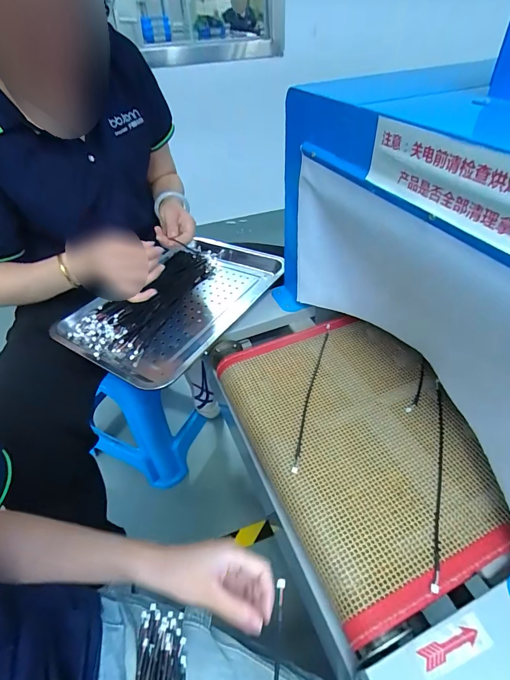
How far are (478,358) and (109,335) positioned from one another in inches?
21.46

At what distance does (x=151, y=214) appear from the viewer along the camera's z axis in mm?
780

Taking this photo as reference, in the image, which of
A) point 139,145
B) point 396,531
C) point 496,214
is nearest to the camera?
point 496,214

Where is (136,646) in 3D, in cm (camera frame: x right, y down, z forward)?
(-12.3, 31.9, 37.2)

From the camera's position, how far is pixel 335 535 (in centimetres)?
39.4

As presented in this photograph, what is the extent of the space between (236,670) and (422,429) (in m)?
0.359

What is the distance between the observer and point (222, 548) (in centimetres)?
34.1

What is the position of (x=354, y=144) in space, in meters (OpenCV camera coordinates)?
(0.135, -0.265, 0.484)

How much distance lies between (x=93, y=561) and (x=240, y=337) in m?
0.386

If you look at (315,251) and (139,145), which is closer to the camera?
(315,251)

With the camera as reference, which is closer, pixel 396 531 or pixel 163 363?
pixel 396 531

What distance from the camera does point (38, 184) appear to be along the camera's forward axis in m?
0.628

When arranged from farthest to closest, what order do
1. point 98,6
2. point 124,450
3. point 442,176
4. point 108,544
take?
point 124,450 > point 98,6 > point 108,544 > point 442,176

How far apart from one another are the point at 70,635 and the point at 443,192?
0.557m

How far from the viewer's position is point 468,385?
1.391ft

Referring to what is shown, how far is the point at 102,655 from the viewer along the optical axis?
1.187 ft

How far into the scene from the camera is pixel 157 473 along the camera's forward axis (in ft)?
3.383

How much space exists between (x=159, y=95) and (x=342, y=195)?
1.964 feet

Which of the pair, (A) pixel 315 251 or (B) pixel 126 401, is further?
(B) pixel 126 401

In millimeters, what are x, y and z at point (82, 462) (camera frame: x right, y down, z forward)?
(-281, 199, 582)

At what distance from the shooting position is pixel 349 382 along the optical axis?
541mm

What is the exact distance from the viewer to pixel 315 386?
1.777 ft

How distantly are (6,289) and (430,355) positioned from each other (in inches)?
28.42
